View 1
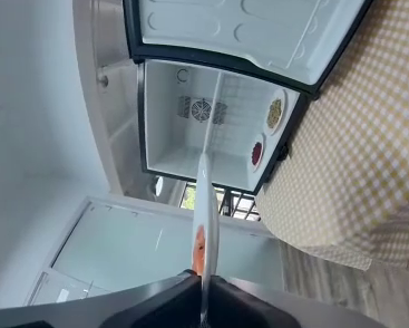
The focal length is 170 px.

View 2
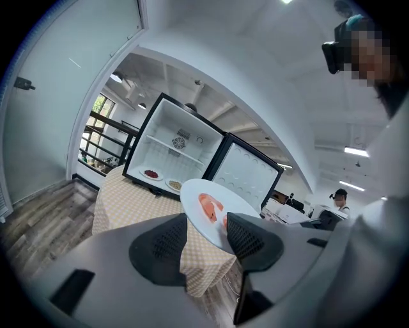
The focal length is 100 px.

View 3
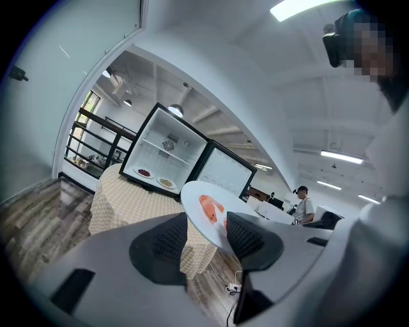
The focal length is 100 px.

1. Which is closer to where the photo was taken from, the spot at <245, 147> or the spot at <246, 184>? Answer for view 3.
The spot at <246, 184>
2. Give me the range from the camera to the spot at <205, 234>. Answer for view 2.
0.3 feet
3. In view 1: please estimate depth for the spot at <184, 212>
6.0 feet
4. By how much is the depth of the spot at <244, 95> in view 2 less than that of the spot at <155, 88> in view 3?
6.7 feet
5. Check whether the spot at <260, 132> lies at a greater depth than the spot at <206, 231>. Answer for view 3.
Yes
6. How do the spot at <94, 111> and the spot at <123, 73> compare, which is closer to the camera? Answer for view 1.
The spot at <94, 111>
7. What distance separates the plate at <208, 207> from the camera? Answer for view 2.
0.4 feet
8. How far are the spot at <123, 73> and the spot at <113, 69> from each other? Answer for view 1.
1.5 feet
